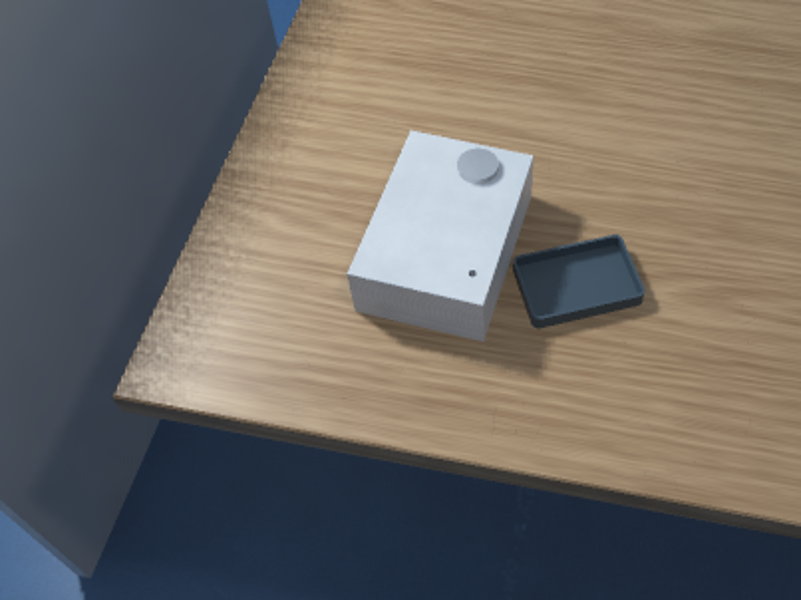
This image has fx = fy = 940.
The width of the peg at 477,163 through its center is 3.9 cm.
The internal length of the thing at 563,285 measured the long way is 10.2 cm.
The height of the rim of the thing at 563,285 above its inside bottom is 1.3 cm.
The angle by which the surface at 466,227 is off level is 0°.
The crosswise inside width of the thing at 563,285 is 6.8 cm.
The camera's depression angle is 56°.
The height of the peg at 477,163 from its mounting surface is 0.6 cm.
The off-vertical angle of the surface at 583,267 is 90°.
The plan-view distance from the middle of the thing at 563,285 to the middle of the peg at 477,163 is 13.2 cm.
